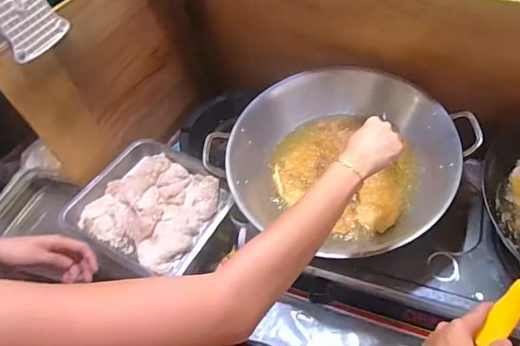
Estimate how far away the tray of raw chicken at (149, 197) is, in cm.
86.2
